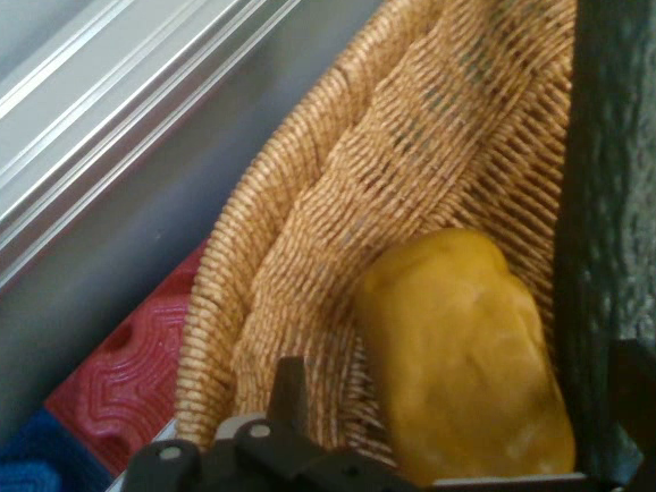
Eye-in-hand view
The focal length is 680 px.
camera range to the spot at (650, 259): 21.0 cm
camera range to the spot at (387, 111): 24.9 cm
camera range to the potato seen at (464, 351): 20.6 cm
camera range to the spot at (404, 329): 21.1 cm
